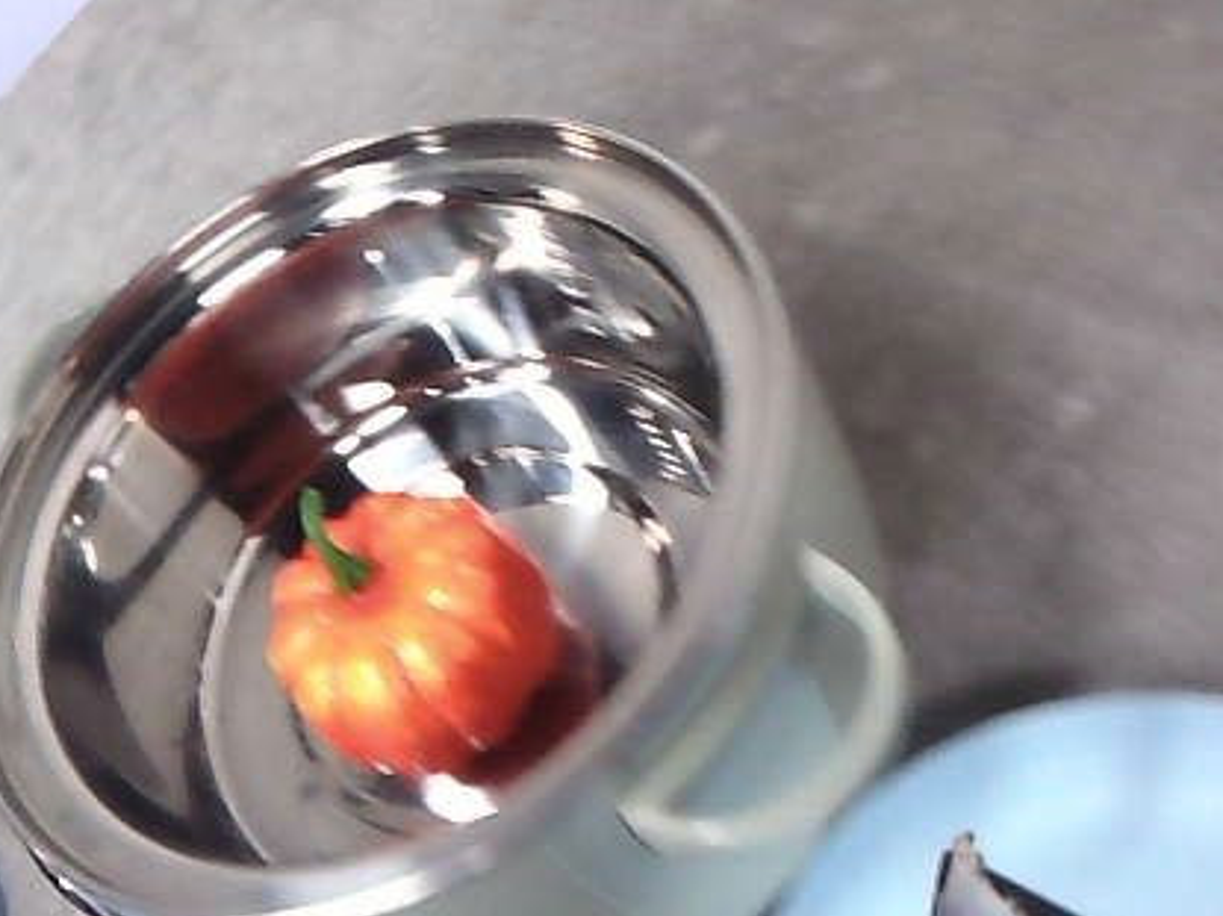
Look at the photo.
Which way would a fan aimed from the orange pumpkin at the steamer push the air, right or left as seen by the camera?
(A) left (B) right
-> B
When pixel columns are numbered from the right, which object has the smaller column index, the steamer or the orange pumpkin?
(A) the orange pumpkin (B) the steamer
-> B
